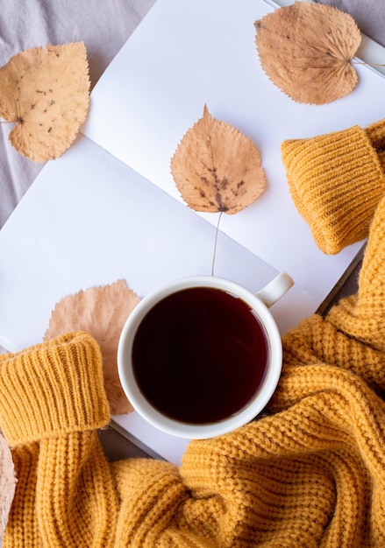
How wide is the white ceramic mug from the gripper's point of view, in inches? approximately 3.6 inches
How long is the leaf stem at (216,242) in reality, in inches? approximately 1.6 inches
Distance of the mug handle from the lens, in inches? approximately 20.1 inches
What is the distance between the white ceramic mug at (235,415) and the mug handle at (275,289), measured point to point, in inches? approximately 3.0 inches
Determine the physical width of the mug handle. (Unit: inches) approximately 0.4 inches
